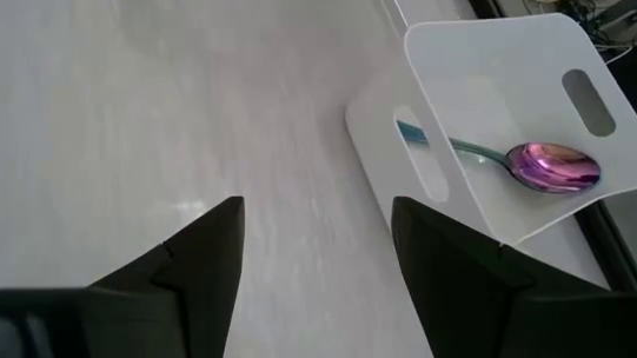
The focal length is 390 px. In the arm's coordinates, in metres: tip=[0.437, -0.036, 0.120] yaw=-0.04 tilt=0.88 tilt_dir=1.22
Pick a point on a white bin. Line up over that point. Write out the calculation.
White bin: at (515, 74)
Going straight down, the gripper lands at: (229, 274)
Error right in the image ≈ 0.223 m
Error up in the image ≈ 0.168 m
Image right, in the arm's axes = (cos(yaw), sin(yaw)) = (cos(-0.04), sin(-0.04)) = (0.999, -0.040)
Image up, in the arm's axes = (-sin(yaw), cos(yaw)) = (0.040, 0.999)
Move = error right · image right + error up · image up = 0.223 · (0.999, -0.040) + 0.168 · (0.040, 0.999) = (0.229, 0.159) m
New position = tip + move = (0.437, -0.036) + (0.229, 0.159) = (0.666, 0.123) m
Length of the move = √(0.229² + 0.159²) = 0.279 m
Lined up to begin with (within 0.02 m)? 0.279 ≥ 0.02, so no
